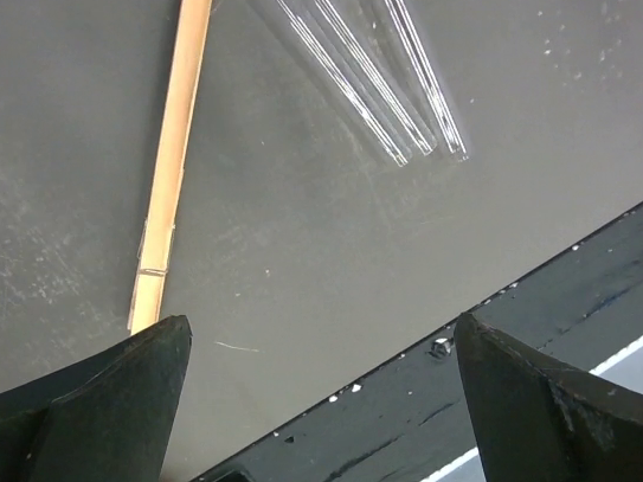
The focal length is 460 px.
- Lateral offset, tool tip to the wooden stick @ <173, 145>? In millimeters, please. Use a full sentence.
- Lining my fingers up with the wooden stick @ <173, 145> takes a sideways move of 69 mm left.
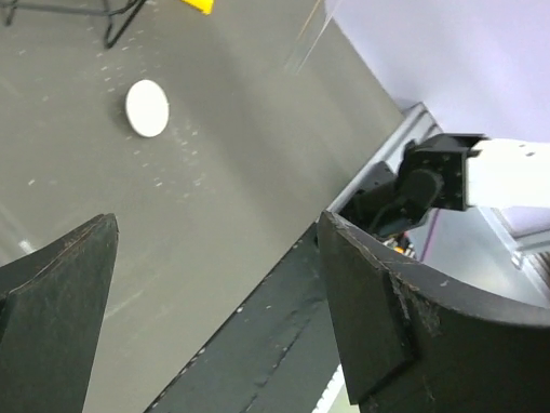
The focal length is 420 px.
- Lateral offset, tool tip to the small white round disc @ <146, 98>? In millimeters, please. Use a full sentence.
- Lining my fingers up with the small white round disc @ <146, 98> takes a sideways move of 66 mm left.
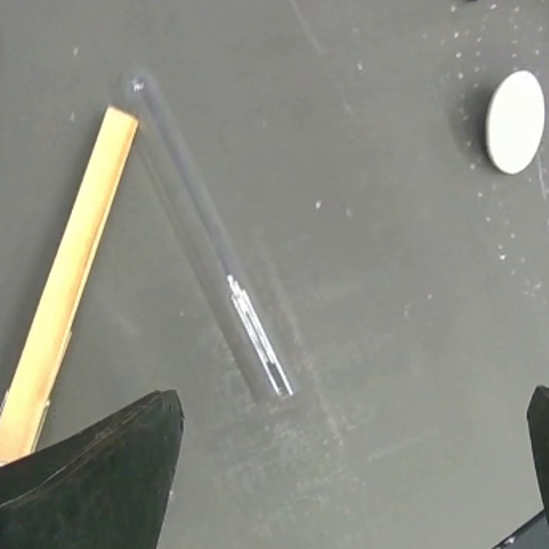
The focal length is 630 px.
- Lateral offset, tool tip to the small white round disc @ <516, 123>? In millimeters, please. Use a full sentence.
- Lining my fingers up with the small white round disc @ <516, 123> takes a sideways move of 88 mm right.
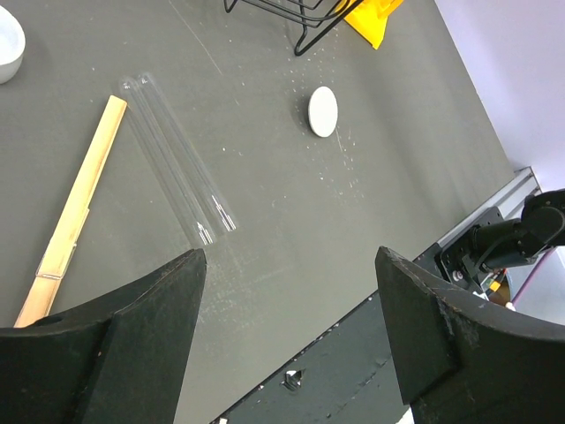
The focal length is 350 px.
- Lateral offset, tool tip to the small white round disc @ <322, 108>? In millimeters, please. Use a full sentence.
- Lining my fingers up with the small white round disc @ <322, 108> takes a sideways move of 35 mm right.
